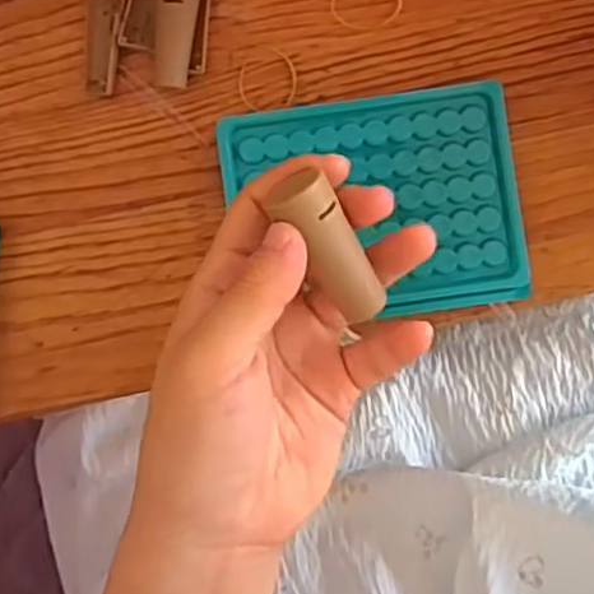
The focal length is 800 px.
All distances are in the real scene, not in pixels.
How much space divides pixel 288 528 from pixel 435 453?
0.537 feet

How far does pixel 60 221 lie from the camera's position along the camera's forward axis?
379mm

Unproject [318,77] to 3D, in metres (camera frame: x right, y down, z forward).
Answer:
(0.010, -0.106, 0.369)

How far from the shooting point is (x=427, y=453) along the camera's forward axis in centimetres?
41.2

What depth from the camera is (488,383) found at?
1.332 ft

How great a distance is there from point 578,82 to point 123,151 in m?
0.220

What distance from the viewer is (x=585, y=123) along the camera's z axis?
14.47 inches

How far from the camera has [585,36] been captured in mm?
360

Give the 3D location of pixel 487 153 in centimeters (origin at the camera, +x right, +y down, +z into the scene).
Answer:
(8.8, -6.7, 36.0)

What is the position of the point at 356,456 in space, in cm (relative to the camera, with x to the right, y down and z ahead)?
(2.9, 7.3, 40.3)

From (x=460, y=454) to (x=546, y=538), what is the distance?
0.064 m

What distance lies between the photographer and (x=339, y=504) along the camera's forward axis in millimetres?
380

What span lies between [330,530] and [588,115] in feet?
0.735

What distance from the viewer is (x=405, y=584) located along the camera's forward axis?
1.195ft

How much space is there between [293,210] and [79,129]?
0.567ft

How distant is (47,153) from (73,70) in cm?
4.1

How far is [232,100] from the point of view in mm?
370

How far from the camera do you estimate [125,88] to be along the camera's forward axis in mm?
371
